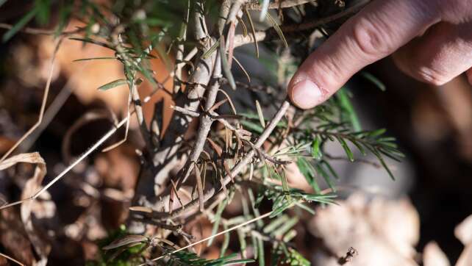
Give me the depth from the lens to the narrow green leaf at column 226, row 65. About 25.2 cm.
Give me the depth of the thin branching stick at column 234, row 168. About 29.8 cm.
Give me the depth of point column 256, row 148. About 29.1 cm.
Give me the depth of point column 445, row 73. About 36.1 cm.
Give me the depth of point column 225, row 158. About 29.8 cm.
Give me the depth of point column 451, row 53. About 34.3 cm.
